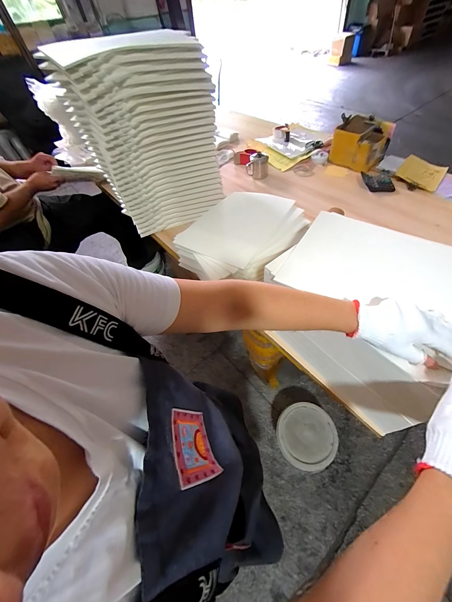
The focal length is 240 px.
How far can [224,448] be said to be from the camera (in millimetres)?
360

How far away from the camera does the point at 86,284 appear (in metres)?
0.24

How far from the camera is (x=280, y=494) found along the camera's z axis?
45.40 inches

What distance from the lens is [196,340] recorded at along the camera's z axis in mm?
1606

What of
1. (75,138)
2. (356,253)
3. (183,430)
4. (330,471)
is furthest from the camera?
(75,138)

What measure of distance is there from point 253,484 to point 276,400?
1002 mm

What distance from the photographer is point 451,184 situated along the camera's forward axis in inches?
39.46

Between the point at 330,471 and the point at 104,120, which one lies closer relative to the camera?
the point at 104,120

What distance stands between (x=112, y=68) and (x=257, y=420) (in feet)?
4.97

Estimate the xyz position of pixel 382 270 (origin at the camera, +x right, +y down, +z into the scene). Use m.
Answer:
(0.356, -0.069, 0.524)

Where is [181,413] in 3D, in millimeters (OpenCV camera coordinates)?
(-55, 143, 324)

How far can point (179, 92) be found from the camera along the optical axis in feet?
2.34

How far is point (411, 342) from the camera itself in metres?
0.34

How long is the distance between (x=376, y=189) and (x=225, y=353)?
1.22 meters

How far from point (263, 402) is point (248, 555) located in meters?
0.98

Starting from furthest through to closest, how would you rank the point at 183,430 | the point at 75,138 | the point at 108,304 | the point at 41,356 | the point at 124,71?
the point at 75,138, the point at 124,71, the point at 183,430, the point at 108,304, the point at 41,356

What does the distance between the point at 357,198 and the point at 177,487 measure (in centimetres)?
121.5

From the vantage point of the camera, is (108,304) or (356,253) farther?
(356,253)

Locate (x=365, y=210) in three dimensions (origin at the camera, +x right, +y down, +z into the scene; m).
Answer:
(0.613, -0.397, 1.006)

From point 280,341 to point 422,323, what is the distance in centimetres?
36.4

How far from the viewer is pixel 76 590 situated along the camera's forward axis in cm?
16.4

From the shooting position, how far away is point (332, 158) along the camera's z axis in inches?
47.32

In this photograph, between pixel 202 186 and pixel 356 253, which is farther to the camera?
pixel 202 186
